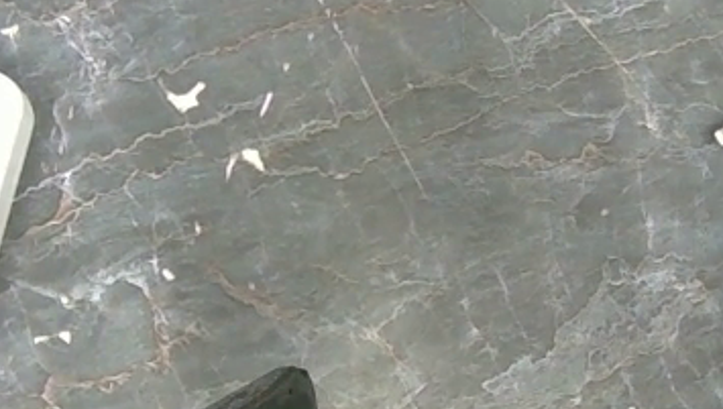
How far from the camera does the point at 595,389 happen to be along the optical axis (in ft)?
1.00

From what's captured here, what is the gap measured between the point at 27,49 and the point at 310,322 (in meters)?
0.11

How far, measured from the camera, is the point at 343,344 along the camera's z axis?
0.936ft

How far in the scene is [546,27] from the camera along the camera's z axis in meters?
0.31

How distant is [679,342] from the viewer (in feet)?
1.03

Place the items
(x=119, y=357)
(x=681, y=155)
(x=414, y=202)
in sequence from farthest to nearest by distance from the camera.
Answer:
(x=681, y=155), (x=414, y=202), (x=119, y=357)

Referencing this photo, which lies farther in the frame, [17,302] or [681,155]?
[681,155]

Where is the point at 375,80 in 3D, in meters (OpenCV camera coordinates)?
(0.006, -0.040, 0.295)

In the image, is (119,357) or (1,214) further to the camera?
(119,357)

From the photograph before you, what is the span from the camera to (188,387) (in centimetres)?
27.4

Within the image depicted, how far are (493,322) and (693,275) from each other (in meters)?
0.08

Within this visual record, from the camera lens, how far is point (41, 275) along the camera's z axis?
268 millimetres

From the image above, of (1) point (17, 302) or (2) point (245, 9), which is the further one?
(2) point (245, 9)

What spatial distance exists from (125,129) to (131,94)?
1.0cm

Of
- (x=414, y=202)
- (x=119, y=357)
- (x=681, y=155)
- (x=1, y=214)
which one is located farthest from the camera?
(x=681, y=155)

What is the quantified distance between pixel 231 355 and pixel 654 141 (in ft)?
0.55

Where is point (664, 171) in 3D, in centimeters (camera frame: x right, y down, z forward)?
(11.3, -1.3, 31.8)

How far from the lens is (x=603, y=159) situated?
313 mm

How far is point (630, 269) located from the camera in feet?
1.02

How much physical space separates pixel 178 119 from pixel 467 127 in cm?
9.0

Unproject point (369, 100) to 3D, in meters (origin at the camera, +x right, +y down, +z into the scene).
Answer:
(0.004, -0.033, 0.294)

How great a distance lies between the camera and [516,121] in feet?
1.00

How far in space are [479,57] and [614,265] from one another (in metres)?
0.09
